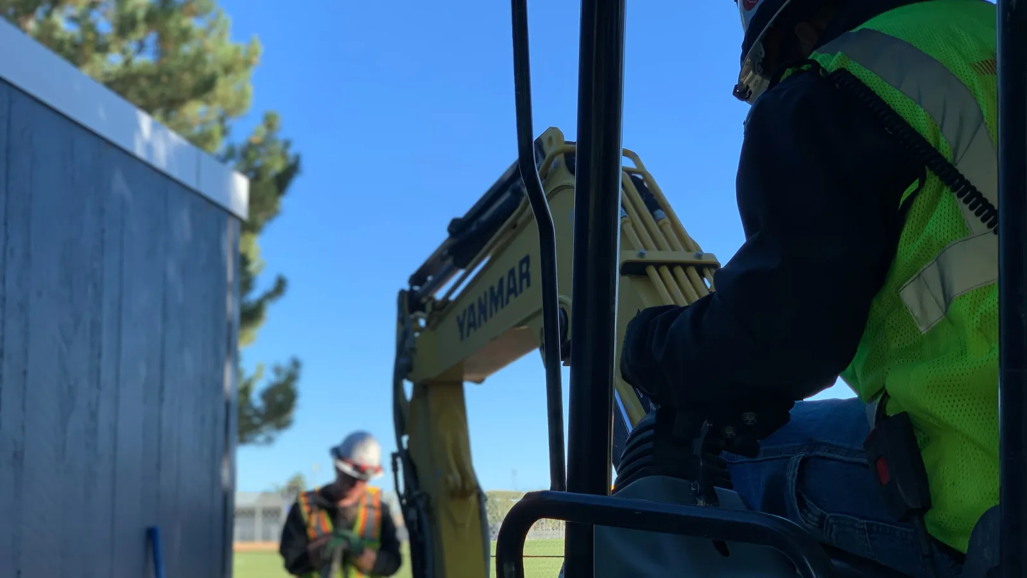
Give the depth of the black glove at pixel (644, 358) relative to the camera. Answer in a sentence. The distance between the lens and the black glove at pixel (644, 358) is 7 ft.
What depth does the camera see the coiled black cord at pixel (918, 147) at? Answer in a sentence. In camera coordinates, the coiled black cord at pixel (918, 147) has a depth of 6 ft.
